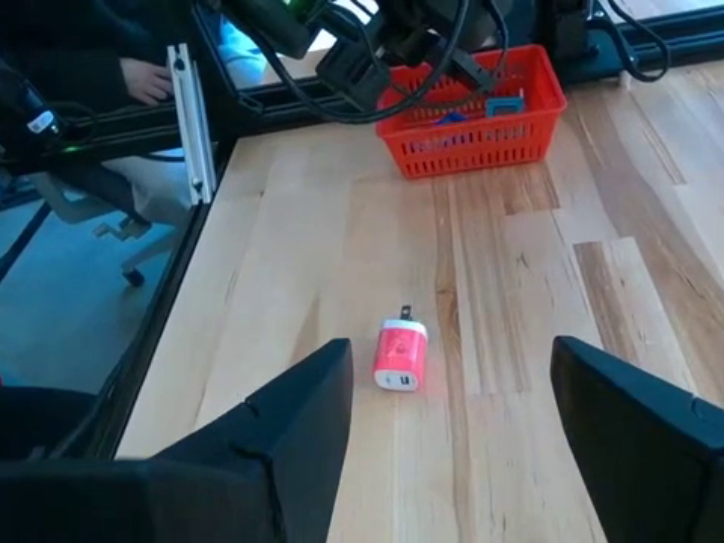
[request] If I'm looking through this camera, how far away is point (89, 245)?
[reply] The depth is 1.996 meters.
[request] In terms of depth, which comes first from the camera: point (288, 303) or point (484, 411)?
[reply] Point (484, 411) is closest.
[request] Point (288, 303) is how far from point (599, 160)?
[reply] The distance is about 0.284 meters.
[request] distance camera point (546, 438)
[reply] Maybe 0.265 meters.
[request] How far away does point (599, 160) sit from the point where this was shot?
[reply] Point (599, 160) sits about 0.397 meters away.
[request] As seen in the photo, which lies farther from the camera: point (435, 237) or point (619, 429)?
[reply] Point (435, 237) is farther.
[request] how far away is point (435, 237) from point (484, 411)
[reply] That's roughly 0.151 meters.
